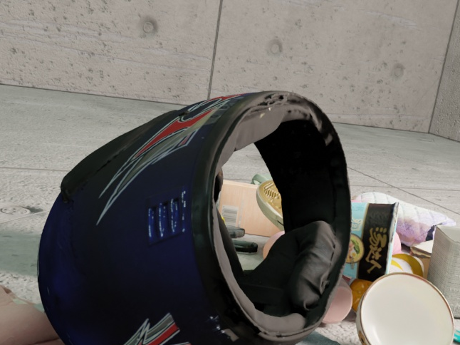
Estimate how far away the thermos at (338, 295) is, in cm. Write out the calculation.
Opposite edges: (274, 233), (346, 316)
True size across the view ~ 15.0 cm
Size in the image = sqrt((346 - 274)**2 + (316 - 233)**2) = 110 px
Focal length ~ 650 px
Depth = focal length * true size / size in the image = 650 * 15.0 / 110 = 88.6 cm
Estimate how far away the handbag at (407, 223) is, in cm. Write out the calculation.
Opposite edges: (360, 194), (453, 226)
True size across the view ~ 19.5 cm
Size in the image = sqrt((453 - 360)**2 + (226 - 194)**2) = 98 px
Depth = focal length * true size / size in the image = 650 * 19.5 / 98 = 129.3 cm
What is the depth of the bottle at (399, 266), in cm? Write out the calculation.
Opposite edges: (351, 294), (420, 259)
True size across the view ~ 11.0 cm
Size in the image = sqrt((420 - 351)**2 + (294 - 259)**2) = 77 px
Depth = focal length * true size / size in the image = 650 * 11.0 / 77 = 92.9 cm
